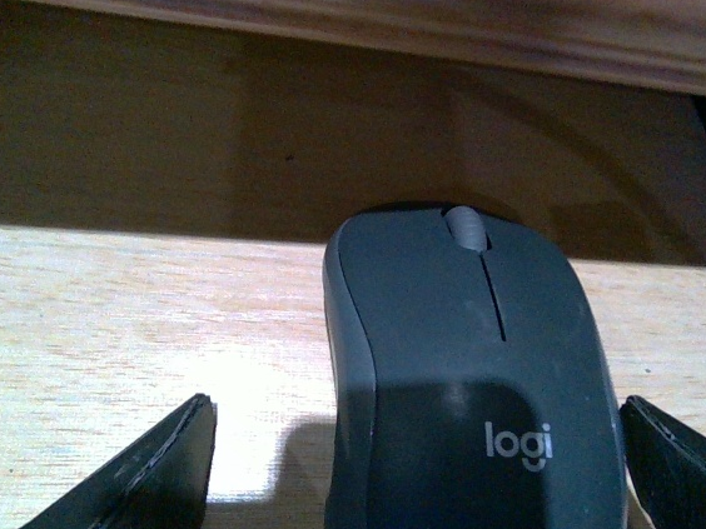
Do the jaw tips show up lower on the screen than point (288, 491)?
No.
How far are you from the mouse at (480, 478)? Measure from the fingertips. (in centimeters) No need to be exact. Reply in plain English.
Measured at the fingertips, my distance to the mouse is 2 cm.
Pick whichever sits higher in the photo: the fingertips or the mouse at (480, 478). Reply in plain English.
In the photo, the fingertips appear higher than the mouse at (480, 478).
